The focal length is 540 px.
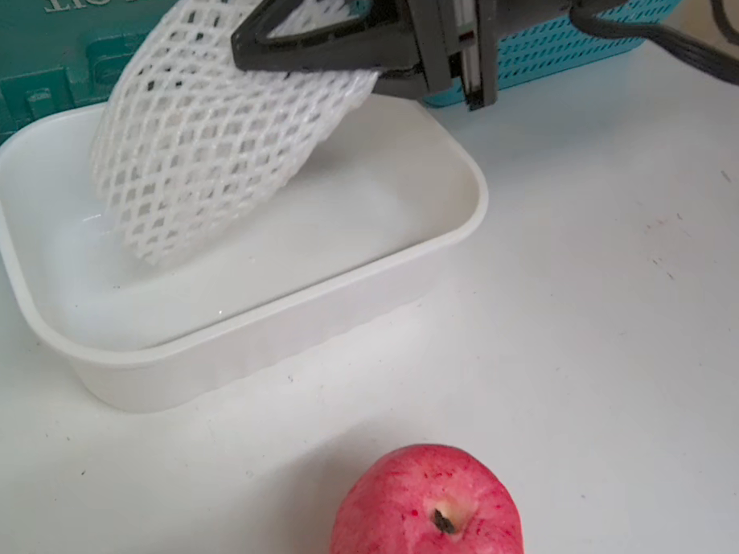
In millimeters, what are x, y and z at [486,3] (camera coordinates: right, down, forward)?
(40, -89, 200)

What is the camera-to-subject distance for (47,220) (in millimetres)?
291

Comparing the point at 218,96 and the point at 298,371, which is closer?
the point at 218,96

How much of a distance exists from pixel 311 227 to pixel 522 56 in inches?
9.85

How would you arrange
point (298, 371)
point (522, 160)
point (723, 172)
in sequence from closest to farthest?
point (298, 371) < point (522, 160) < point (723, 172)

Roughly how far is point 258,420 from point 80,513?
88 mm

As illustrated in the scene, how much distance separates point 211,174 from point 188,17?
63mm

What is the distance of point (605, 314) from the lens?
1.163 ft

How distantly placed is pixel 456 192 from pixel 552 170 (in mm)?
156

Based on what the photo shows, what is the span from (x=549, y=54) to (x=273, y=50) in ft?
1.137

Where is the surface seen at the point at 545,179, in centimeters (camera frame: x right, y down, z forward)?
(13.2, -6.8, 43.3)

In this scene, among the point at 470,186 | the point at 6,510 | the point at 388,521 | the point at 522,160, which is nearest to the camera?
the point at 388,521

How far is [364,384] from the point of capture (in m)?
0.287

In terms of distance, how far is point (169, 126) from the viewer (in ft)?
0.774

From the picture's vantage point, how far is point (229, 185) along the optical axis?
246 millimetres

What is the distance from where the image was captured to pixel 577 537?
259 mm

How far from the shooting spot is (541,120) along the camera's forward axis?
0.484 metres

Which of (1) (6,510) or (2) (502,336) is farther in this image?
(2) (502,336)

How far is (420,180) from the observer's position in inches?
13.67

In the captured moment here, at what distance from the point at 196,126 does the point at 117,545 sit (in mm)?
173

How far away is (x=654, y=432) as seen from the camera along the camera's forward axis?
30.5 centimetres

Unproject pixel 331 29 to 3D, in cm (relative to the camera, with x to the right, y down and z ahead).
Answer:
(-1.6, -9.3, 22.5)

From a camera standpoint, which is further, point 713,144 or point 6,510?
point 713,144
